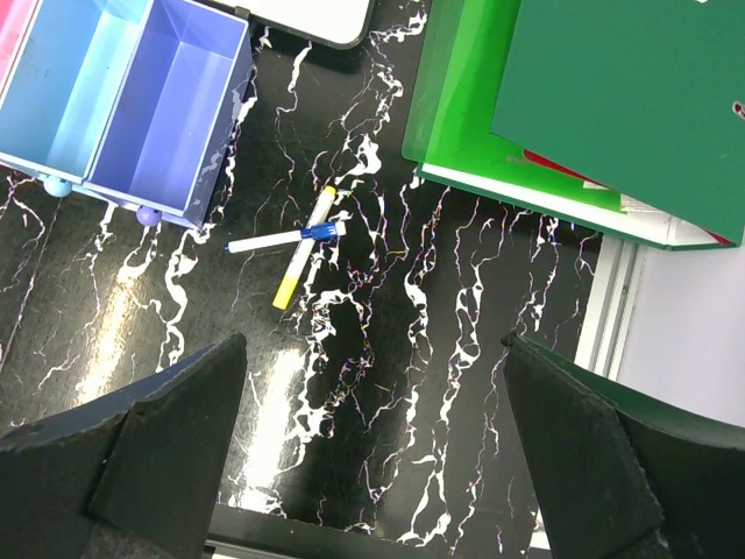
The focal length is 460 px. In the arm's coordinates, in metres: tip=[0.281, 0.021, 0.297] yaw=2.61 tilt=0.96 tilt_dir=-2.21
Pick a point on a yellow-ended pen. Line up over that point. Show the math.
Yellow-ended pen: pixel (304, 245)
Where the gripper would land: (333, 330)
Error right in the image ≈ -0.027 m
Error up in the image ≈ 0.079 m
Image right, in the arm's axes = (cos(yaw), sin(yaw)) = (cos(2.61), sin(2.61)) = (-0.862, 0.507)
Image up, in the arm's axes = (-sin(yaw), cos(yaw)) = (-0.507, -0.862)
Move = error right * image right + error up * image up = -0.027 * (-0.862, 0.507) + 0.079 * (-0.507, -0.862) = (-0.017, -0.082) m
Target = tip + move = (0.281, 0.021) + (-0.017, -0.082) = (0.264, -0.061) m
Distance to move = sqrt((-0.017)^2 + (-0.082)^2) = 0.084 m
Lined up to begin with (within 0.02 m)? 0.084 >= 0.02, so no
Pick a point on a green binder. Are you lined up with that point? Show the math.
Green binder: pixel (466, 105)
Where the gripper would land: (333, 330)
Error right in the image ≈ 0.133 m
Error up in the image ≈ 0.222 m
Image right, in the arm's axes = (cos(yaw), sin(yaw)) = (cos(2.61), sin(2.61)) = (-0.862, 0.507)
Image up, in the arm's axes = (-sin(yaw), cos(yaw)) = (-0.507, -0.862)
Move = error right * image right + error up * image up = 0.133 * (-0.862, 0.507) + 0.222 * (-0.507, -0.862) = (-0.227, -0.124) m
Target = tip + move = (0.281, 0.021) + (-0.227, -0.124) = (0.054, -0.103) m
Distance to move = sqrt((-0.227)^2 + (-0.124)^2) = 0.259 m
Lined up (within 0.02 m)? 0.259 >= 0.02, so no
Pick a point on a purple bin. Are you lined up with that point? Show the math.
Purple bin: pixel (176, 105)
Where the gripper would land: (333, 330)
Error right in the image ≈ -0.145 m
Error up in the image ≈ 0.208 m
Image right, in the arm's axes = (cos(yaw), sin(yaw)) = (cos(2.61), sin(2.61)) = (-0.862, 0.507)
Image up, in the arm's axes = (-sin(yaw), cos(yaw)) = (-0.507, -0.862)
Move = error right * image right + error up * image up = -0.145 * (-0.862, 0.507) + 0.208 * (-0.507, -0.862) = (0.020, -0.253) m
Target = tip + move = (0.281, 0.021) + (0.020, -0.253) = (0.301, -0.232) m
Distance to move = sqrt(0.020^2 + (-0.253)^2) = 0.254 m
Lined up (within 0.02 m)? 0.254 >= 0.02, so no
